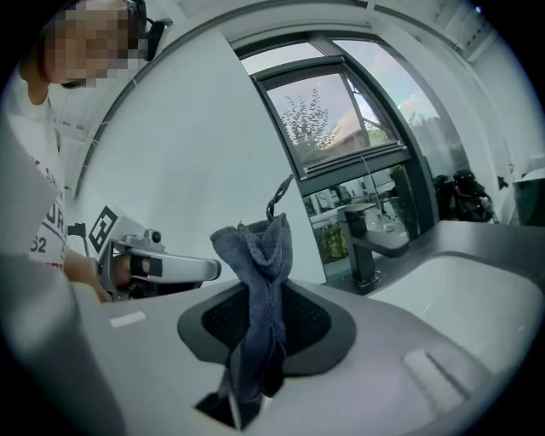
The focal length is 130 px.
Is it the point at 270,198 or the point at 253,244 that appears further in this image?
the point at 270,198

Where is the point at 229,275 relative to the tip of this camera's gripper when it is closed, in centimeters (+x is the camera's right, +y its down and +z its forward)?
(-11.4, 13.2, 26.3)

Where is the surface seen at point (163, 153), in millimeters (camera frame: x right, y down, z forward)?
(-459, -270, 442)

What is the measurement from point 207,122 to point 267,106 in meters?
0.408

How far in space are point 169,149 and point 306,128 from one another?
707mm

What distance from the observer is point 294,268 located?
34.7cm

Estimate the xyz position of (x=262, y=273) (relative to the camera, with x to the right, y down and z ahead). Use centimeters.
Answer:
(-0.5, 4.5, 9.4)

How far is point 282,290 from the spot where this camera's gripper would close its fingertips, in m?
0.023

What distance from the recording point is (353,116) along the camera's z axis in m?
0.586

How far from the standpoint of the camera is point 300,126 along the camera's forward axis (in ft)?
2.131

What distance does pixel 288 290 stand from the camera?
0.288 feet

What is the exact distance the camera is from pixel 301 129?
25.56 inches

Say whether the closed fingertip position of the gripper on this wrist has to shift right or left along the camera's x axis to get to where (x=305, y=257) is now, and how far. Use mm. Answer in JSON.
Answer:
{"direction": "right", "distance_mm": 108}

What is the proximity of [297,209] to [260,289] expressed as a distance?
0.279 m

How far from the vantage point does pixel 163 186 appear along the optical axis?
0.437m

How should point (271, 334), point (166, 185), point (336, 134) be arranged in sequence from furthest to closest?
point (336, 134), point (166, 185), point (271, 334)

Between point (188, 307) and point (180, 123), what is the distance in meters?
0.673

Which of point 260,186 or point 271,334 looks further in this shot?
point 260,186

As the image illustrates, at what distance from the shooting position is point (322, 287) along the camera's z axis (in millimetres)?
82

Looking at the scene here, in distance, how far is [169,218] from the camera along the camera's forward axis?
428mm

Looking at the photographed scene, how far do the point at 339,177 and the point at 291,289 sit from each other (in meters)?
0.630

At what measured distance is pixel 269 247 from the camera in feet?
0.326

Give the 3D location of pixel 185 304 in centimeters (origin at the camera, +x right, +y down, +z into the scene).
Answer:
(-4.4, 4.7, 5.3)

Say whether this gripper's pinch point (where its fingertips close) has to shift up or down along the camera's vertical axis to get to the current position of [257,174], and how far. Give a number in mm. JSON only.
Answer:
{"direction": "up", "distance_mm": 169}

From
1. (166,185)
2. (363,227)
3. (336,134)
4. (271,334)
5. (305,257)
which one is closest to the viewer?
(271,334)

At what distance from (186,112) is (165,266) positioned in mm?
649
